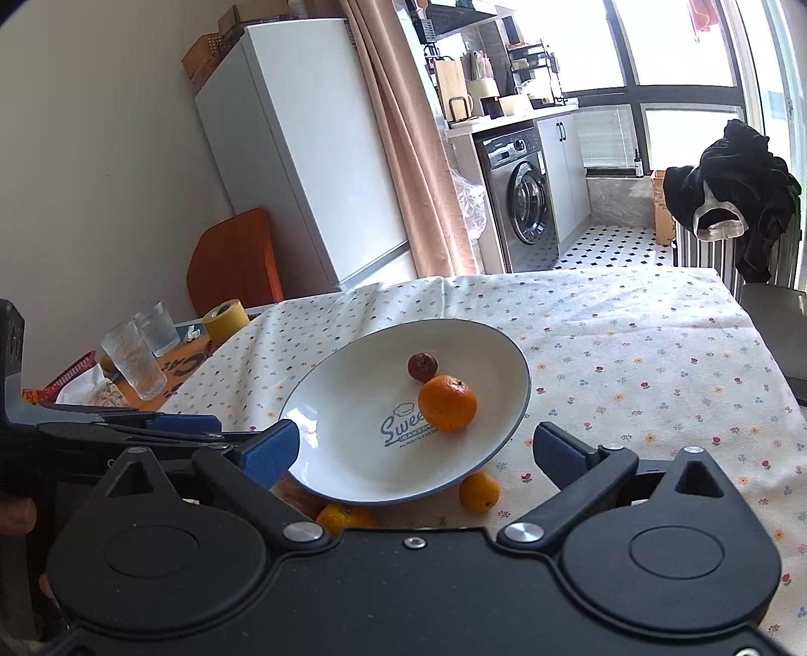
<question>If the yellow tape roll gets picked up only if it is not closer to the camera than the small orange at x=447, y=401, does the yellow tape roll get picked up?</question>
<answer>Yes</answer>
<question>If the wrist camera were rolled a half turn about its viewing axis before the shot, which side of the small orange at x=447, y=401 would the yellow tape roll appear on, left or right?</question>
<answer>Right</answer>
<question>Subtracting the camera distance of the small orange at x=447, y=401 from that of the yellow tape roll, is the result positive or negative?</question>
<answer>Positive</answer>
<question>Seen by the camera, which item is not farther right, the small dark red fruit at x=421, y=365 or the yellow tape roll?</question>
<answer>The yellow tape roll</answer>
